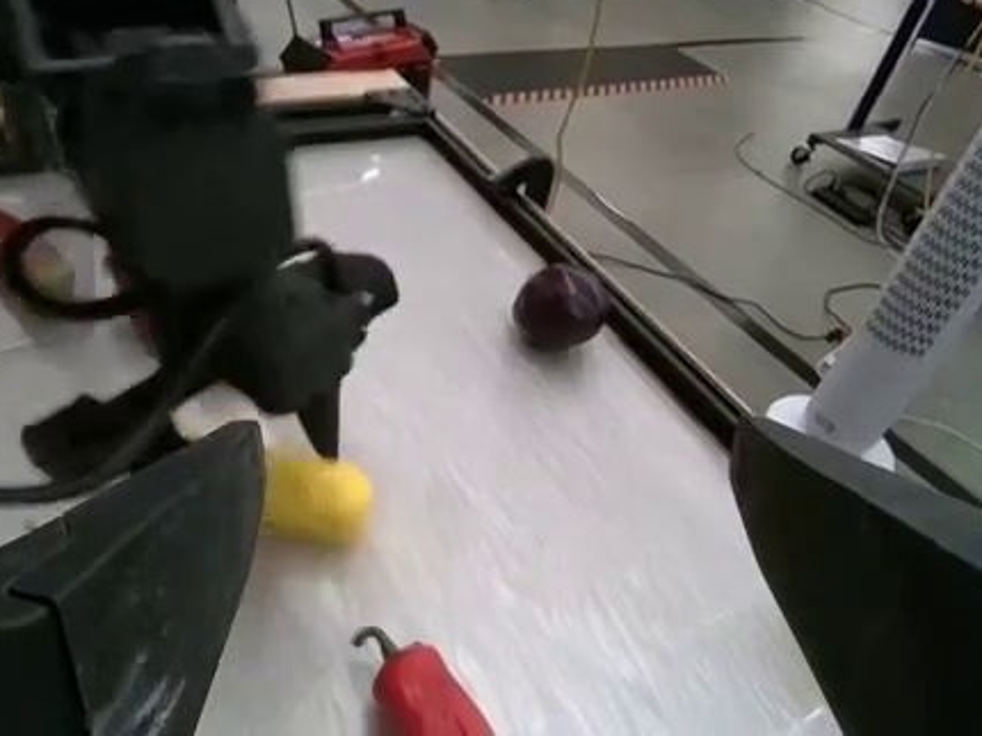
Is the red pepper at (419, 693) located on the left relative to the gripper in this image? Answer yes or no.
Answer:
Yes.
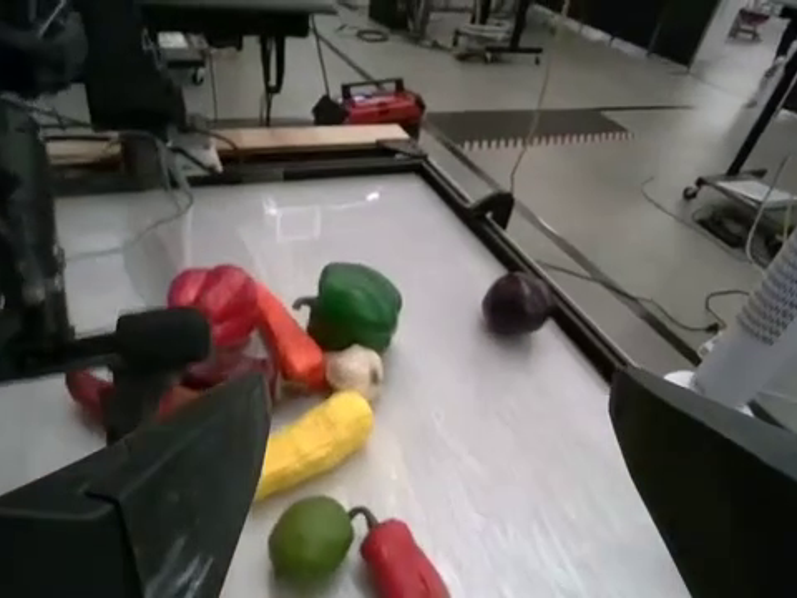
Is the yellow corn cob at (324, 437) located on the left relative to the gripper in this image? Answer yes or no.
Answer:
Yes.
